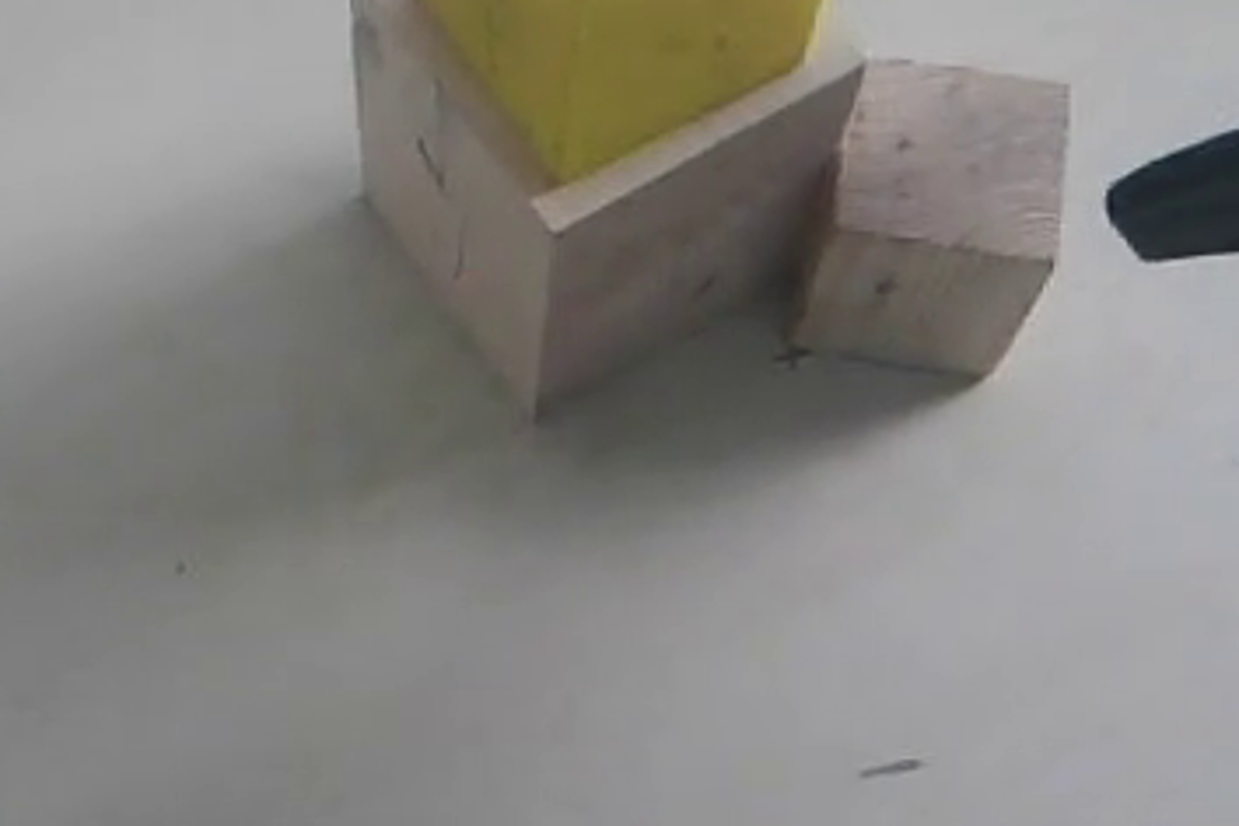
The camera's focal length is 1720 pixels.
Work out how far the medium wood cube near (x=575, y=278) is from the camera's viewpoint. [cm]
36.4 cm.
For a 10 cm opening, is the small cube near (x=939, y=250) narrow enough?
Yes.
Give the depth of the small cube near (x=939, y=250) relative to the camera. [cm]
37.5 cm.
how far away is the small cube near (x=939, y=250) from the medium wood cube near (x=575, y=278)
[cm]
8.1 cm.
